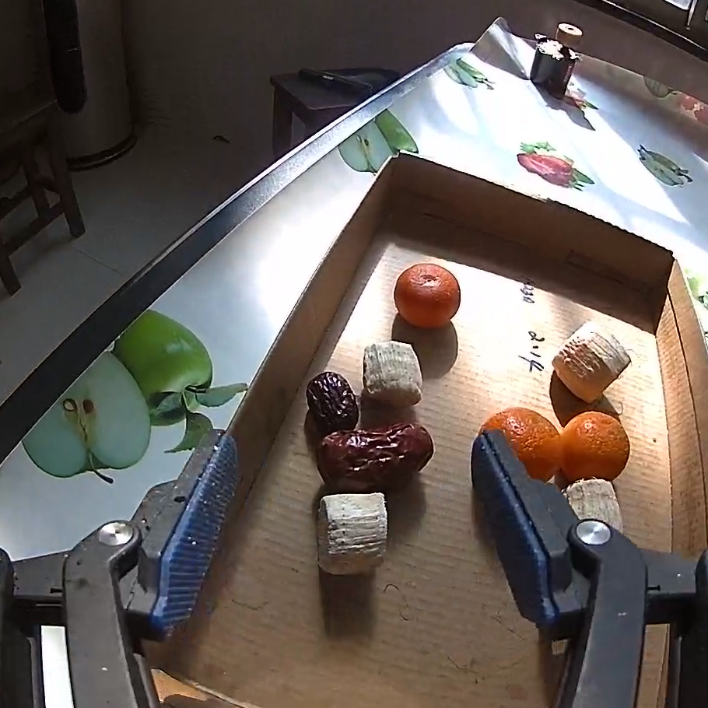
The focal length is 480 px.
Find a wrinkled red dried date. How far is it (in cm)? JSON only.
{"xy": [367, 460], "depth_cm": 16.3}
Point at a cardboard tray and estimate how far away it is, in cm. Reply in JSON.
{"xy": [411, 671], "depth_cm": 13.2}
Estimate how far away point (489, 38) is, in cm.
56.3
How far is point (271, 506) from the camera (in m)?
0.170
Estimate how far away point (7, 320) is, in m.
1.077
